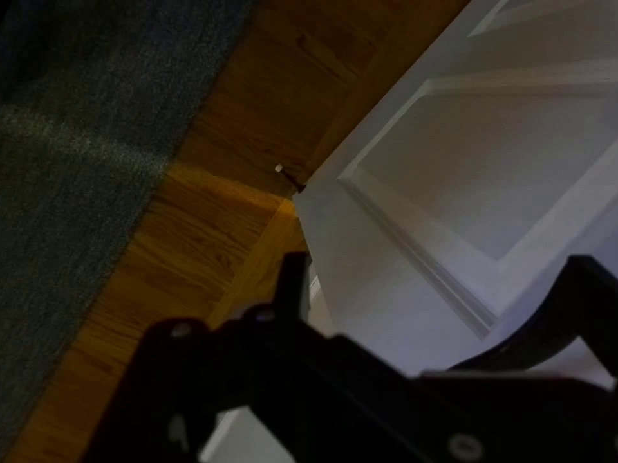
The surface at (105, 247) has a depth from the camera of 1108 mm.
The photo places the surface at (329, 70) at a depth of 1067 mm.
The surface at (248, 150) appears at a camera distance of 1092 mm.
The distance from the camera to the surface at (277, 35) is 1034 mm.
The photo places the surface at (59, 237) at a depth of 1087 mm.
